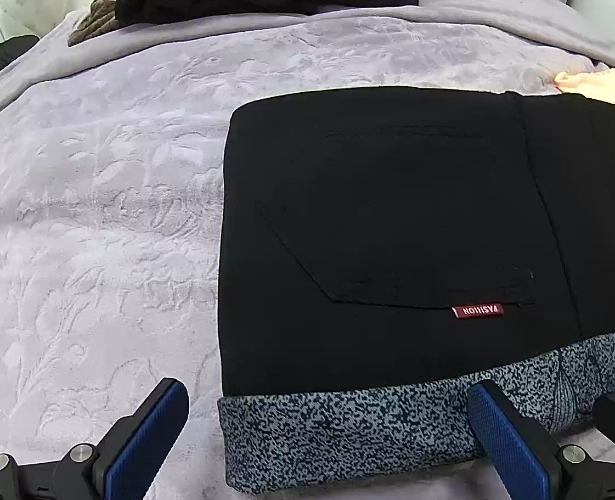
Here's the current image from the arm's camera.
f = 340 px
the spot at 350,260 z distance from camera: 12.8 centimetres
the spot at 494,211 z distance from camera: 13.3 centimetres
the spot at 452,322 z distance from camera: 11.3 centimetres
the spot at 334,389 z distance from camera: 10.5 centimetres
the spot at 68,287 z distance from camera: 17.3 centimetres
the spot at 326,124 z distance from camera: 16.6 centimetres
